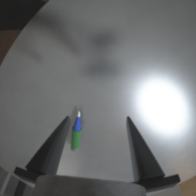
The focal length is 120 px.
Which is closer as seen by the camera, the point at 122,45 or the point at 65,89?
the point at 122,45

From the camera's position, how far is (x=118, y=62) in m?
0.144

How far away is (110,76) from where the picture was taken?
15.3cm

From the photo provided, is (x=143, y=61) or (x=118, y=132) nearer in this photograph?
(x=143, y=61)

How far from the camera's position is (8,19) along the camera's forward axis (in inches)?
4.96

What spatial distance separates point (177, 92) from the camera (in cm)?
15.7

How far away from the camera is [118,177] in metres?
0.299

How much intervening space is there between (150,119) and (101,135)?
0.092m

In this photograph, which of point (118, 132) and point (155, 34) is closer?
point (155, 34)

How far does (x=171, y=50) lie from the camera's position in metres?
0.128

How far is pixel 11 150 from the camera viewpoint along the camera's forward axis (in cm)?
28.0

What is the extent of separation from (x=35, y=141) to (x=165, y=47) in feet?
1.035

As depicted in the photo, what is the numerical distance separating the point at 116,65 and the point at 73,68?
2.26 inches

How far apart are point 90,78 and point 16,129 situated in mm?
223

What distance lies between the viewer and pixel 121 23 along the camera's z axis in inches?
4.70

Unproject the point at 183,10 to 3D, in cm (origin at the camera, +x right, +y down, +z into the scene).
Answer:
(11.5, -12.4, 9.6)

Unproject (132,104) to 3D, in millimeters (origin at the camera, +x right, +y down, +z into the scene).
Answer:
(53, 10, 172)
